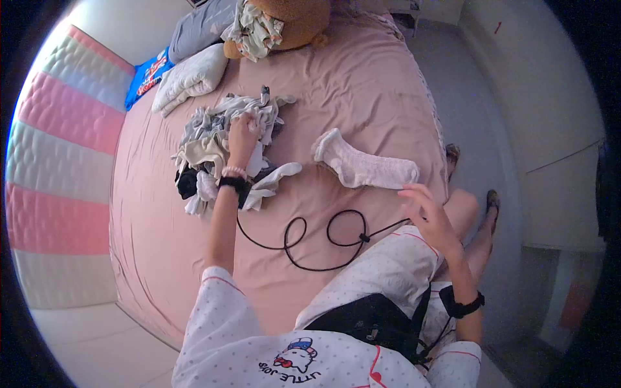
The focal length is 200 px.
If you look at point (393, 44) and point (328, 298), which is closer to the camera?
point (328, 298)

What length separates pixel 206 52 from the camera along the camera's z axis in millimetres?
624

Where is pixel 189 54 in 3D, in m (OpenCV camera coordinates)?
(-0.579, -0.663, 0.660)

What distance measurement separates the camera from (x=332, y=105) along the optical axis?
0.553 metres

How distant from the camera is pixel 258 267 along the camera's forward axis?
0.541 meters

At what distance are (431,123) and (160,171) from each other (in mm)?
1042

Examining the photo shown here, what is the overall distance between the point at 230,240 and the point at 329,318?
10.22 inches

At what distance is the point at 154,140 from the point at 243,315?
0.937 meters

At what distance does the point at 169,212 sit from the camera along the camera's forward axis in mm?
654

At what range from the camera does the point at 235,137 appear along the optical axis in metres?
0.425

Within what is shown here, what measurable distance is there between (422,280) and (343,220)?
25.2 centimetres

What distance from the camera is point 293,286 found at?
20.45 inches

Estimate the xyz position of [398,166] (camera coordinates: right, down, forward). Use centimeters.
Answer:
(22.5, -6.2, 45.9)

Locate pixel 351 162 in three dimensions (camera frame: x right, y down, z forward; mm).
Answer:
(108, -72, 489)

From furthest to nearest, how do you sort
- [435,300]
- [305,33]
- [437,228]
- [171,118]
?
[171,118]
[305,33]
[435,300]
[437,228]

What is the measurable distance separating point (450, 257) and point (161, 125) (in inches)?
45.98

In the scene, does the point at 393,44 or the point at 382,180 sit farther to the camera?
the point at 393,44

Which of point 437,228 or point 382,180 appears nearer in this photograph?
point 437,228

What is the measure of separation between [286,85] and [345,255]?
0.564 metres

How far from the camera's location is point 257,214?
556 millimetres

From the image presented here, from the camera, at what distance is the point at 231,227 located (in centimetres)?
37.9

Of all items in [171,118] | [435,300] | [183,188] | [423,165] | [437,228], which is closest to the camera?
[437,228]

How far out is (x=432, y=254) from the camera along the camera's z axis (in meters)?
0.352
